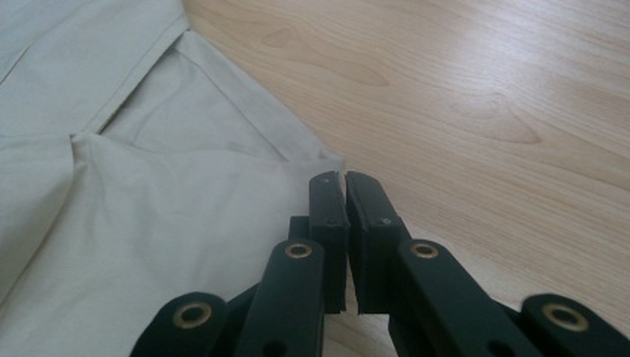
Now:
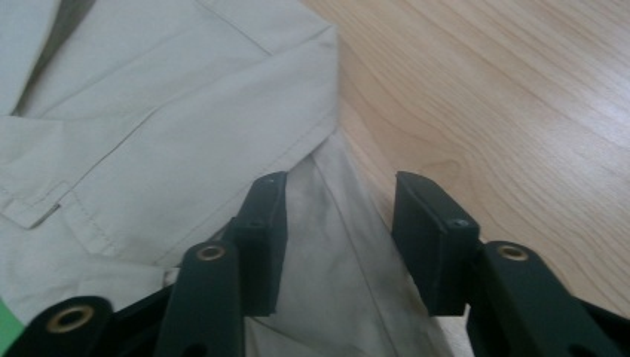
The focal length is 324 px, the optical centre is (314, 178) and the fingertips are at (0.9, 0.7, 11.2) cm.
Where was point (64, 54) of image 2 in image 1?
out of view
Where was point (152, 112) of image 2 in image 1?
[27, 47]
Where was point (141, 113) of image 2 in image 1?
[19, 51]
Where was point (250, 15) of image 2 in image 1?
out of view
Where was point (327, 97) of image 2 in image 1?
[176, 4]
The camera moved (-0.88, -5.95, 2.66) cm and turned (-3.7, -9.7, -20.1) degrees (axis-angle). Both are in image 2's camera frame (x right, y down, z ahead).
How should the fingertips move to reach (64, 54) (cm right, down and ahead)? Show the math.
Match in image 1: out of view, so can't triangulate
Depth ≈ 12.2 cm
Right of the camera = (x - centre x) × depth / focal length = (64 - 314) × 12.2 / 324 = -9.4 cm
Down from the camera = (y - centre y) × depth / focal length = (54 - 178) × 12.2 / 324 = -4.7 cm
Offset = (right, down, depth) - fingertips = (-9.4, -4.7, 12.2) - (0.9, 0.7, 11.2) = (-10.3, -5.4, 1.0) cm
Would the fingertips close on that exact spot? no
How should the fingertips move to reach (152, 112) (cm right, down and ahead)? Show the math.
Match in image 1: (27, 47)
Lens distortion: small
With the camera's turn undone = (27, 47) rotated by (3.7, 9.7, 20.1) degrees = (162, -37)
Parallax in y = -37 - 112 = -149 px
Pixels from centre = -37 - 178 = -215 px
Depth = (focal length × move down - pixels from centre × move ahead) / parallax = (324 × (-5.95) - (-215) × 2.66) / (-149) = (-1927.8 - (-571.9)) / (-149) = -1355.9 / (-149) = 9.1 cm
Right of the camera = (x - centre x) × depth / focal length = (152 - 314) × 9.1 / 324 = -4.5 cm
Down from the camera = (y - centre y) × depth / focal length = (112 - 178) × 9.1 / 324 = -1.9 cm
Offset = (right, down, depth) - fingertips = (-4.5, -1.9, 9.1) - (0.9, 0.7, 11.2) = (-5.4, -2.6, -2.1) cm
Would the fingertips close on that exact spot? no
